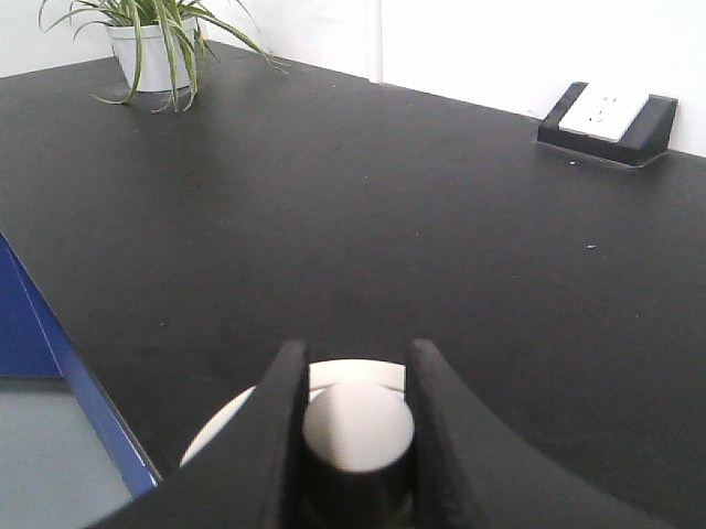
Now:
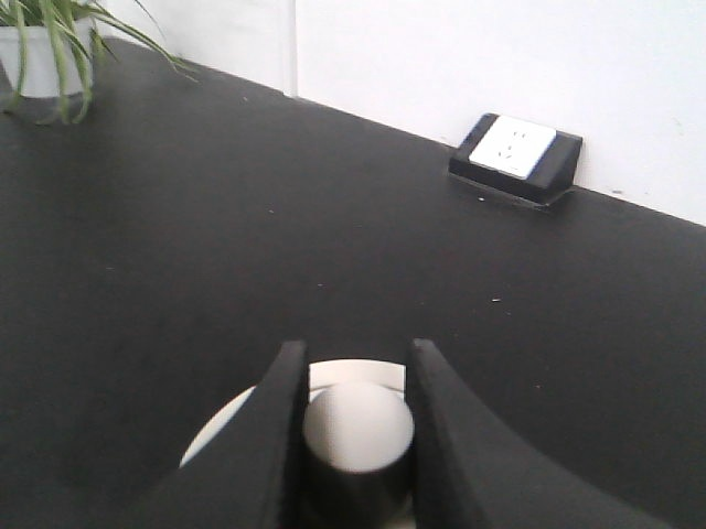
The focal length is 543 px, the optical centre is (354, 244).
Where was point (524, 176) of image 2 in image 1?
[616, 139]
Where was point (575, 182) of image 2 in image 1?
[670, 143]
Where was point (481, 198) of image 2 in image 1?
[571, 163]
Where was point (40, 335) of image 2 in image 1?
[172, 273]
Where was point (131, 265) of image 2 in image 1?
[244, 220]
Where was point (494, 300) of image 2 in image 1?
[588, 248]
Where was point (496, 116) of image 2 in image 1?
[586, 84]
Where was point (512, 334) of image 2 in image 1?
[607, 277]
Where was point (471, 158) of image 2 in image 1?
[561, 124]
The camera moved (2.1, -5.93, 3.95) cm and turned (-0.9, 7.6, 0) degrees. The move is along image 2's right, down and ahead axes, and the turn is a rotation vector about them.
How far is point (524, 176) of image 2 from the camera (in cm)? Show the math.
Match in image 1: (616, 139)
Lens distortion: small
Without the rotation = (616, 139) rotated by (0.9, -7.6, 0) degrees = (533, 136)
Shift in y = 136 - 176 = -40 px
Pixels from centre = 136 - 244 = -108 px
Depth = (focal length × move down - pixels from centre × move ahead) / shift = (543 × (-5.93) - (-108) × 3.95) / (-40) = (-3219.99 - (-426.6)) / (-40) = -2793.39 / (-40) = 69.8 cm
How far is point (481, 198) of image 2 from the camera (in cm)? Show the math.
Match in image 1: (571, 163)
Lens distortion: small
Without the rotation = (571, 163) rotated by (0.9, -7.6, 0) degrees = (492, 158)
Shift in y = 158 - 198 = -40 px
Pixels from centre = 158 - 244 = -86 px
Depth = (focal length × move down - pixels from centre × move ahead) / shift = (543 × (-5.93) - (-86) × 3.95) / (-40) = (-3219.99 - (-339.7)) / (-40) = -2880.29 / (-40) = 72.0 cm
